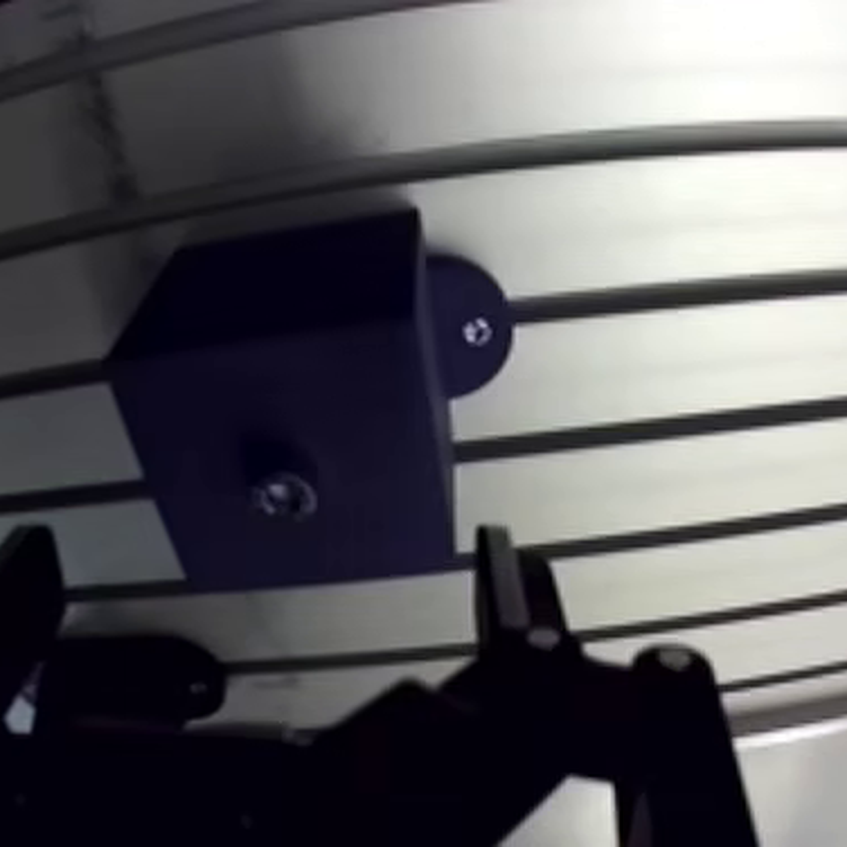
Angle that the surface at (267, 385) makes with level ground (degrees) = 1 degree
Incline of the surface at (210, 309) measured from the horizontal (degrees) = 90 degrees
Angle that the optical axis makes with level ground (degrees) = 56 degrees
